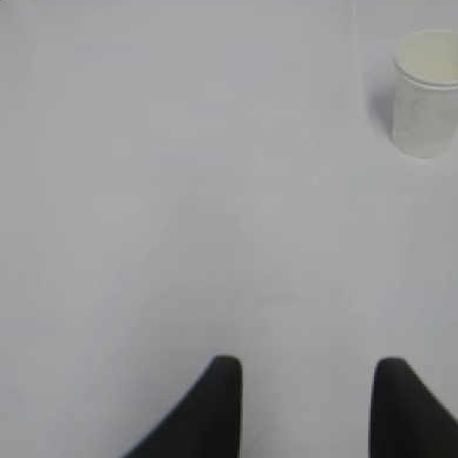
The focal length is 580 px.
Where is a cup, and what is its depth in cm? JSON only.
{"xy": [438, 63], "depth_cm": 48.2}
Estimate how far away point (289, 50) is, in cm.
59.8
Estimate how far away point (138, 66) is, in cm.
57.2
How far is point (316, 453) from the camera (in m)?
0.336
